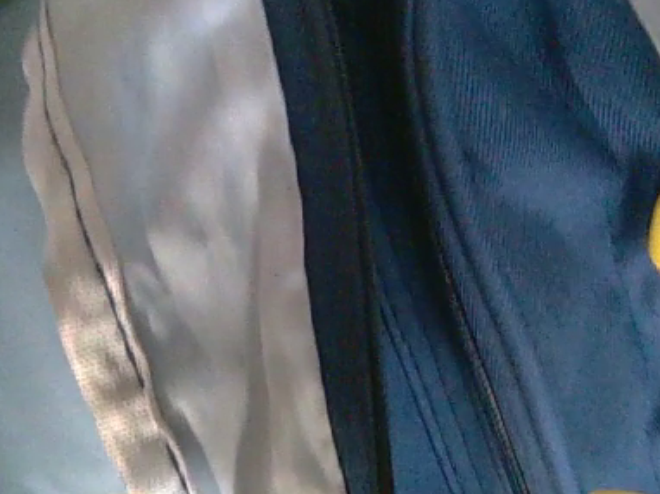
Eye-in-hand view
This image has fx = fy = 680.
> Estimate depth: the spot at (113, 284).
95 millimeters
> Work out how far the spot at (614, 139) is from the camera's viewpoint.
116 millimeters
> Looking at this photo, what's the depth of the spot at (323, 256)?
92 millimeters
> How far off is the spot at (493, 401) from whoever took this picture?
105 millimeters
